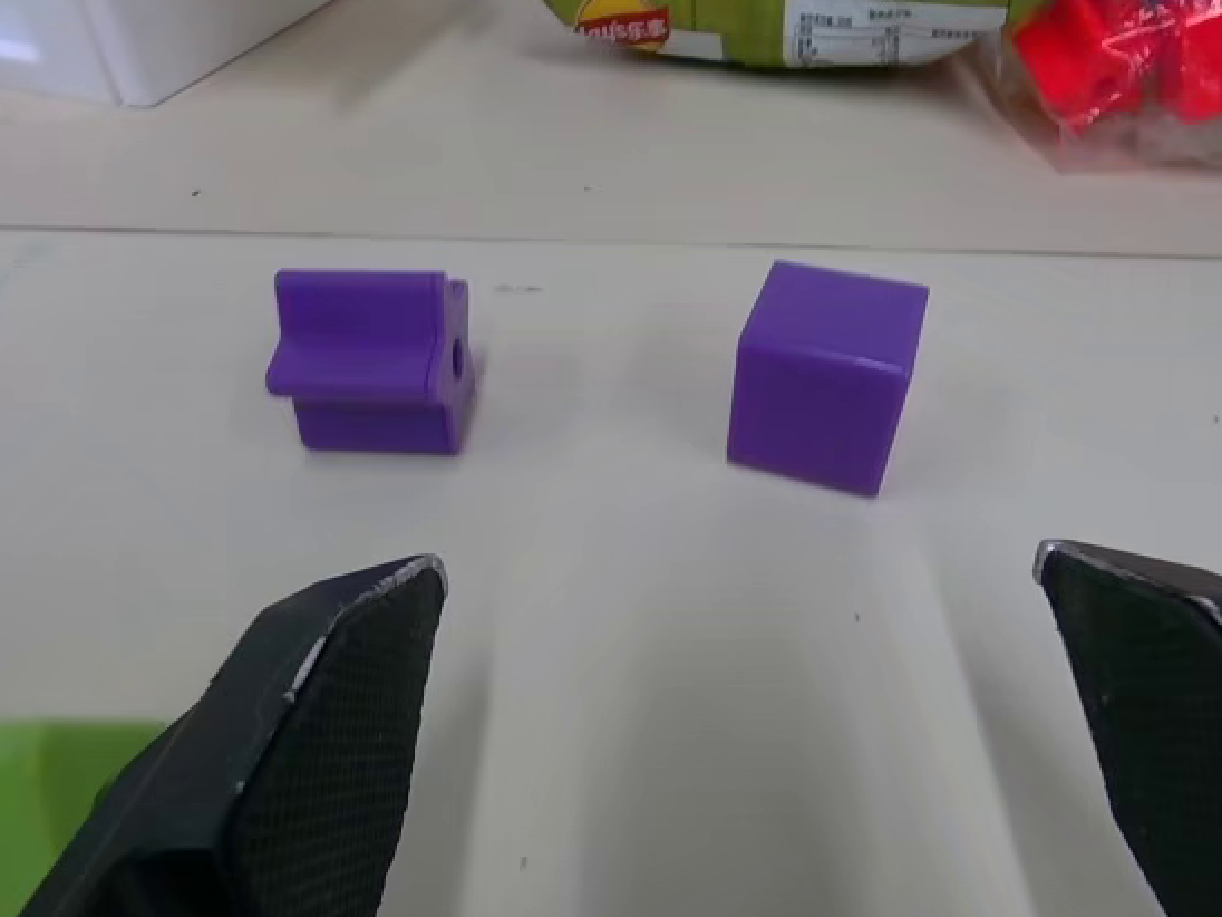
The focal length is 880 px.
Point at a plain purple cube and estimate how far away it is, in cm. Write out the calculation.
Location: (828, 373)
Endpoints: (795, 477), (846, 274)
Apparent size = √((846 - 795)² + (477 - 274)²) = 209 px
True size ≈ 4.1 cm
Depth = focal length × true size / apparent size = 880 × 4.1 / 209 = 17.3 cm
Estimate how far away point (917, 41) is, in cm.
30.9
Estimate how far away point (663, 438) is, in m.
0.190
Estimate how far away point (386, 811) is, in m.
0.081
